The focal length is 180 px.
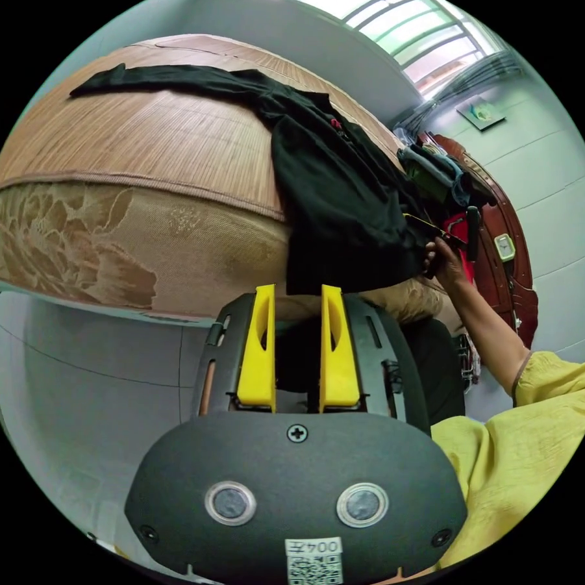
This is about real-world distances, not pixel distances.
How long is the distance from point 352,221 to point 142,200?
0.287 m

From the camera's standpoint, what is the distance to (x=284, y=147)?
0.268 m

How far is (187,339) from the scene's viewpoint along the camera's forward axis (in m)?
0.708

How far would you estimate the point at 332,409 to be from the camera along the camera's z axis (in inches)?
2.44

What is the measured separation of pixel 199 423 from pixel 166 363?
0.806 metres

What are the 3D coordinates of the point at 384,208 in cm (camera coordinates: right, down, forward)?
(24.1, -21.9, 41.5)

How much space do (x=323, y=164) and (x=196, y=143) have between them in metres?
0.242

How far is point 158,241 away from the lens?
0.564ft

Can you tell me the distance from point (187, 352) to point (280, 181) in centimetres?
75.1

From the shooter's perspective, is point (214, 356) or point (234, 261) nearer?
point (214, 356)

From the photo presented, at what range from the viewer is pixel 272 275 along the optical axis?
251 millimetres

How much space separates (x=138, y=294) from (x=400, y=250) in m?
0.463

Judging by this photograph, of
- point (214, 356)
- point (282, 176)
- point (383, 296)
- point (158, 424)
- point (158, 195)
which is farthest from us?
point (158, 424)

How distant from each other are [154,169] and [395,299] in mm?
506

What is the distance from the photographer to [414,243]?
0.427 meters

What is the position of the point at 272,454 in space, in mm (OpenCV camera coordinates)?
(-6, 48, 42)

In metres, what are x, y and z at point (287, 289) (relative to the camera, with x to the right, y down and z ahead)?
(-0.008, -0.005, 0.272)

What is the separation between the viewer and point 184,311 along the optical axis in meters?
0.268

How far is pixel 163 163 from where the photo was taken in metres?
0.161

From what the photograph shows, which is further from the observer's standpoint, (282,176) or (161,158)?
(282,176)

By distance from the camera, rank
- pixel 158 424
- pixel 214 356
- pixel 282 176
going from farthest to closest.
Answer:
1. pixel 158 424
2. pixel 282 176
3. pixel 214 356

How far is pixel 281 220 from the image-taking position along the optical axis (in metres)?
0.233

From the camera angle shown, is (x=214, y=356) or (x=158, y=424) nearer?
(x=214, y=356)
